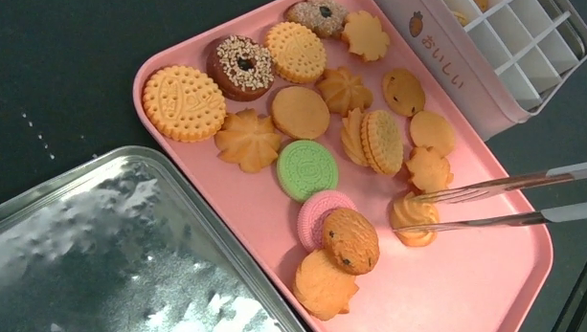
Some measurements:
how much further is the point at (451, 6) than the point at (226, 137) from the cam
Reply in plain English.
Subtracting the depth of the point at (226, 137) from that of the point at (451, 6) gives 8.8 centimeters.
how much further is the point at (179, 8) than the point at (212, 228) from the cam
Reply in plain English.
Subtracting the depth of the point at (212, 228) from that of the point at (179, 8) gives 4.6 centimeters.
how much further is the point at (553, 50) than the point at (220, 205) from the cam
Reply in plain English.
Subtracting the depth of the point at (220, 205) from that of the point at (553, 50) gives 12.3 centimeters.
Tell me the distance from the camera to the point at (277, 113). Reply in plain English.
Looking through the camera, the point at (277, 113) is about 28.2 centimeters away.
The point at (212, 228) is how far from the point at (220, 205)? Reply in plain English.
The vector from the point at (220, 205) to the point at (212, 228) has a length of 1.5 centimeters.
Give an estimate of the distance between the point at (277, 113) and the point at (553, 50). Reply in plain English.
The distance from the point at (277, 113) to the point at (553, 50) is 28.3 centimeters.
